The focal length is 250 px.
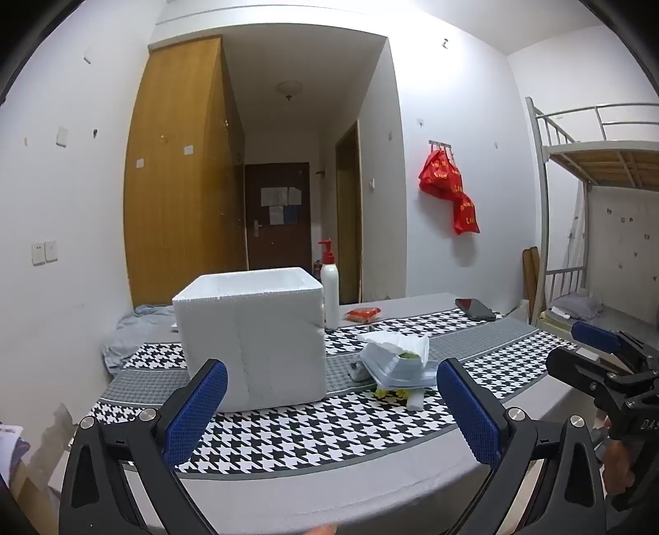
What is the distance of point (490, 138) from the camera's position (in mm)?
1568

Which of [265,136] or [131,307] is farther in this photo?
[265,136]

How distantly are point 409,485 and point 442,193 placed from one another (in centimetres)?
167.6

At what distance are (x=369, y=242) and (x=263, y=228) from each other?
225.8 cm

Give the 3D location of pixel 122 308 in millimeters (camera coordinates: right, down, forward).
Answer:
(-1318, 139, 1197)

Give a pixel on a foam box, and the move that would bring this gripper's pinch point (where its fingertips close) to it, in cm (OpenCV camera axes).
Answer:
[251, 333], offset (-9.1, 2.0, 14.9)

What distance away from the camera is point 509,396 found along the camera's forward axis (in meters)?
0.28

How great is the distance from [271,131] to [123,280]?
334.5cm

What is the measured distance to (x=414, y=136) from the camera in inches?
56.21

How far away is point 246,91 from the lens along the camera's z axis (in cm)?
208.4

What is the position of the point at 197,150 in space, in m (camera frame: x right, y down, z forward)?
(-0.824, -0.838, 1.243)

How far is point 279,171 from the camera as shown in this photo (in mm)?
3727

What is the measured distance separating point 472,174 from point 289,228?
9.691 feet

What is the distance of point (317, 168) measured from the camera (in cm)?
384.1

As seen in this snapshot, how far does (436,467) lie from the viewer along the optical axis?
0.642ft

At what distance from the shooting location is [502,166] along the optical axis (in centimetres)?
164.8

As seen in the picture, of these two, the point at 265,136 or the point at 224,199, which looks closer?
the point at 224,199
